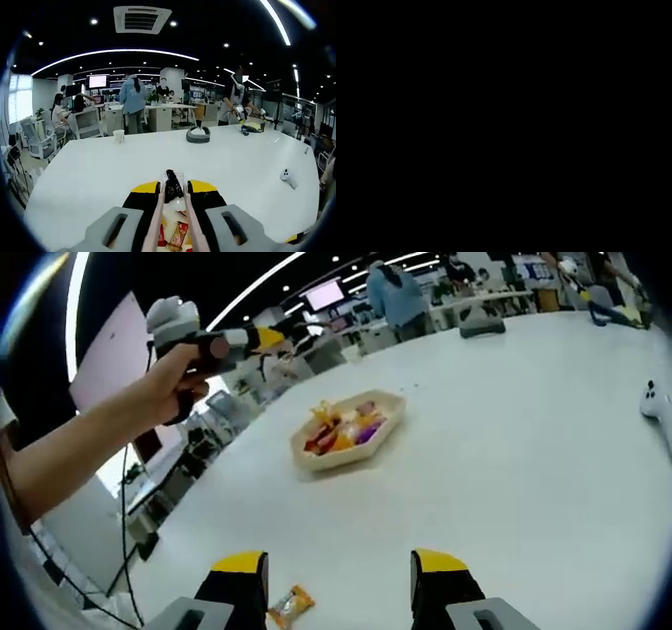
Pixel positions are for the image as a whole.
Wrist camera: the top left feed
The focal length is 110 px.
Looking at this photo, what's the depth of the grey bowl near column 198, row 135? around 71.0 centimetres
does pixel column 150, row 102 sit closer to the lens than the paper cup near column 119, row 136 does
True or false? false
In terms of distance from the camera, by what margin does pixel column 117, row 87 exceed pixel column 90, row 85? around 305.2 centimetres
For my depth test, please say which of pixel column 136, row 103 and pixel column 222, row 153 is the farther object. pixel column 136, row 103
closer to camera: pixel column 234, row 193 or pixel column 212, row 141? pixel column 234, row 193
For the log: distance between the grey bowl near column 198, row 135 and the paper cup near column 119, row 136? around 50.1 centimetres
